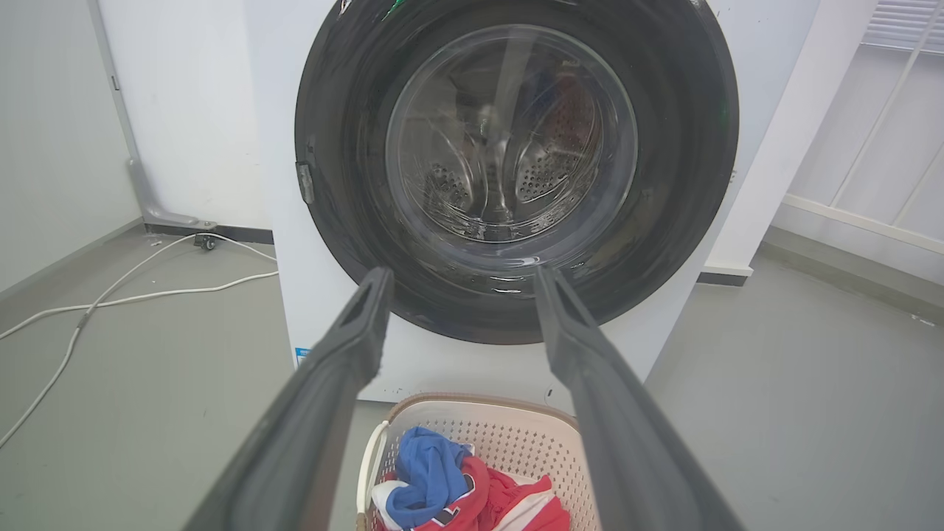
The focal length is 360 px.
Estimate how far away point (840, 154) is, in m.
1.341
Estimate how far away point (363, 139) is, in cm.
42.3
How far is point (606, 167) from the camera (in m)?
0.474
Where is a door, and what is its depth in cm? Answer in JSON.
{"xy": [686, 185], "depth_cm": 41.7}
